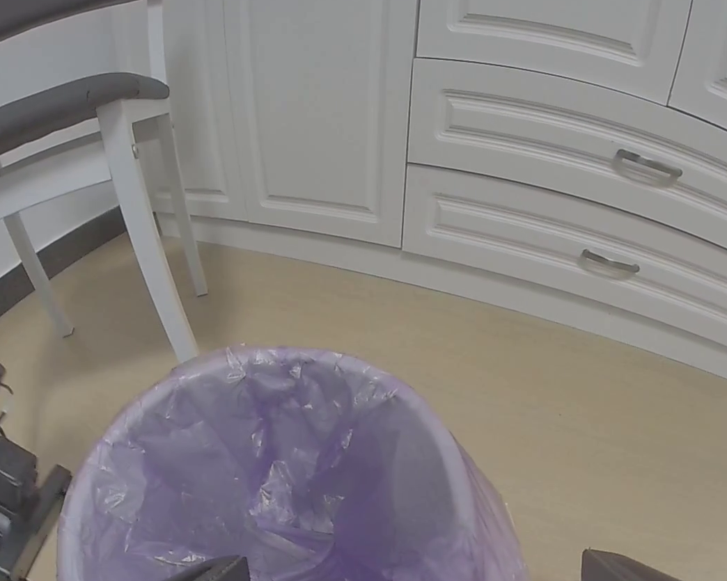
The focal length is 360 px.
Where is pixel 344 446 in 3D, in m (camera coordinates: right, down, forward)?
(-0.015, 0.107, 0.235)

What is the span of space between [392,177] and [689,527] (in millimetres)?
753

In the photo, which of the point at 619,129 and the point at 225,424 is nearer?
the point at 225,424

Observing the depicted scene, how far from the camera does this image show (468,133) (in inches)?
23.05

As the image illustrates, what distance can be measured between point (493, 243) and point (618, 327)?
1.007 feet

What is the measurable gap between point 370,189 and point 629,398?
0.618 m

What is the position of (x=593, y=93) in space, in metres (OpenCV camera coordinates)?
(0.329, -0.316, 0.464)

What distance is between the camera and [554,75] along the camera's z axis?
19.00 inches

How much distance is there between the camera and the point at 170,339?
413mm

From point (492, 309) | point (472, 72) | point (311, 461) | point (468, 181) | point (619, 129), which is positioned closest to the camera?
point (311, 461)

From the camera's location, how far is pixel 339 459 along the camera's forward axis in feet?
0.785

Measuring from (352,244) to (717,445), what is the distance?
827 mm

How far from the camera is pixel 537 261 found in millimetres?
637

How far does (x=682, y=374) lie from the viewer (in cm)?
54.5

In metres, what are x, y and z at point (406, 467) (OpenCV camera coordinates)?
(0.024, 0.102, 0.190)

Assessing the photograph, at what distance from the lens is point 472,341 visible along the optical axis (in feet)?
2.088

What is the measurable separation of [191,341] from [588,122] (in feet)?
2.100

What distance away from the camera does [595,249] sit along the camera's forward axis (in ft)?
1.876

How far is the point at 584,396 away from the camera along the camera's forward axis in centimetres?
51.0

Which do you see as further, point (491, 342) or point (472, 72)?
point (491, 342)

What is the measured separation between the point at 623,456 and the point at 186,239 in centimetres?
87.4

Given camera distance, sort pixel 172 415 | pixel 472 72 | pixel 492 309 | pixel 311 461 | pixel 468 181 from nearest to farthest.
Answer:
pixel 172 415 → pixel 311 461 → pixel 472 72 → pixel 468 181 → pixel 492 309

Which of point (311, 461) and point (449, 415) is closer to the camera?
point (311, 461)
